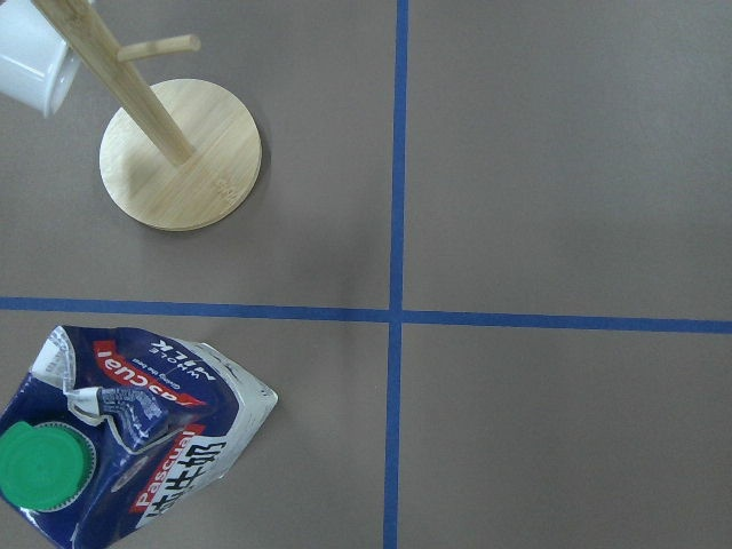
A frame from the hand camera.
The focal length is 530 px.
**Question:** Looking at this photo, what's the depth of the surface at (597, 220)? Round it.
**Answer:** Around 43 cm

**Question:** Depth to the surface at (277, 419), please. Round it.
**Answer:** Around 40 cm

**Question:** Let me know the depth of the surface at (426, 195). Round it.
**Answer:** Around 43 cm

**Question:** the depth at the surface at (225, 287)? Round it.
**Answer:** Around 41 cm

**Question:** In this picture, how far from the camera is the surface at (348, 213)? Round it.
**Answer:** Around 43 cm

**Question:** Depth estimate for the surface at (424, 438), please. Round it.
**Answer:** Around 39 cm

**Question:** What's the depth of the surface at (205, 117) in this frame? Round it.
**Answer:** Around 43 cm

